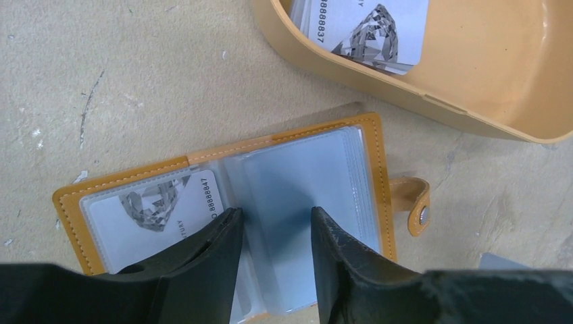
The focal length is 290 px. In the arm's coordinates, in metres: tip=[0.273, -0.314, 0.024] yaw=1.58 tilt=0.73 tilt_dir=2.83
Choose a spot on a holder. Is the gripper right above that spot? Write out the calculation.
Holder: at (297, 168)
Going straight down, the gripper lands at: (275, 213)
Error right in the image ≈ 0.011 m
Error up in the image ≈ 0.023 m
Image right, in the arm's axes = (cos(yaw), sin(yaw)) = (cos(1.58), sin(1.58)) = (-0.009, 1.000)
Image up, in the arm's axes = (-sin(yaw), cos(yaw)) = (-1.000, -0.009)
Move = error right · image right + error up · image up = 0.011 · (-0.009, 1.000) + 0.023 · (-1.000, -0.009) = (-0.023, 0.011) m
New position = tip + move = (0.273, -0.314) + (-0.023, 0.011) = (0.250, -0.303) m
Distance to move = √((-0.023)² + 0.011²) = 0.025 m
Lined up (within 0.02 m)? 0.025 ≥ 0.02, so no
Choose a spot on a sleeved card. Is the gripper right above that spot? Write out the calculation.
Sleeved card: at (145, 216)
Going straight down, the gripper lands at: (275, 213)
Error right in the image ≈ -0.061 m
Error up in the image ≈ 0.004 m
Image right, in the arm's axes = (cos(yaw), sin(yaw)) = (cos(1.58), sin(1.58)) = (-0.009, 1.000)
Image up, in the arm's axes = (-sin(yaw), cos(yaw)) = (-1.000, -0.009)
Move = error right · image right + error up · image up = -0.061 · (-0.009, 1.000) + 0.004 · (-1.000, -0.009) = (-0.003, -0.061) m
New position = tip + move = (0.273, -0.314) + (-0.003, -0.061) = (0.270, -0.375) m
Distance to move = √((-0.003)² + (-0.061)²) = 0.061 m
Lined up (within 0.02 m)? 0.061 ≥ 0.02, so no
